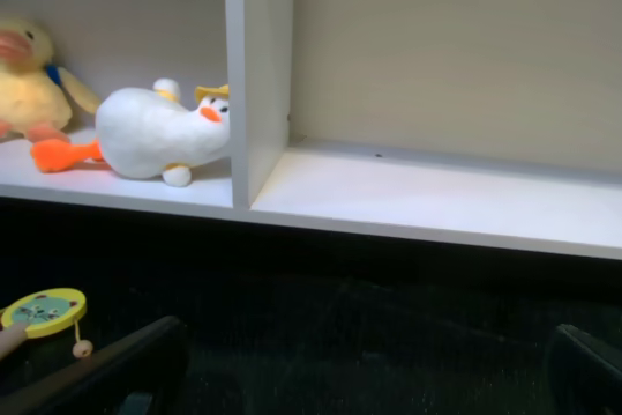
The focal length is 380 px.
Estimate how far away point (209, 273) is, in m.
0.360
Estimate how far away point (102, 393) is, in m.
0.066
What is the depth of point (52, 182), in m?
0.300
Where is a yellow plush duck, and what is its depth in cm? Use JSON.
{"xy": [35, 106], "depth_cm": 34.8}
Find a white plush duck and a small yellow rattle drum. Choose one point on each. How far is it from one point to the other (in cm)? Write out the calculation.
White plush duck: at (159, 139), depth: about 30.3 cm
Small yellow rattle drum: at (44, 312), depth: about 28.1 cm
Gap across the image: about 15.4 cm
Depth gap = 30.3 - 28.1 = 2.2 cm
Distance = sqrt(gap across the image^2 + depth gap^2) = sqrt(15.4^2 + 2.2^2) = 15.6 cm
